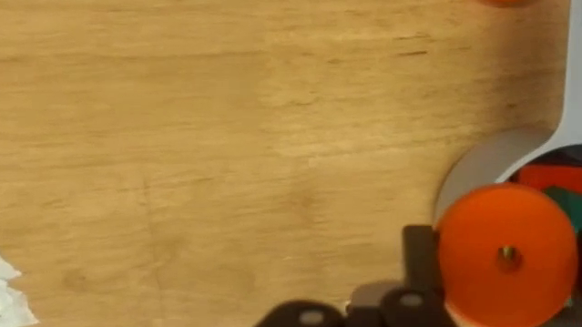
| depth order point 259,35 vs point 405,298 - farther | Point 259,35 |
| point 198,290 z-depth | 281 mm |
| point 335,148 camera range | 271 mm |
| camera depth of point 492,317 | 158 mm |
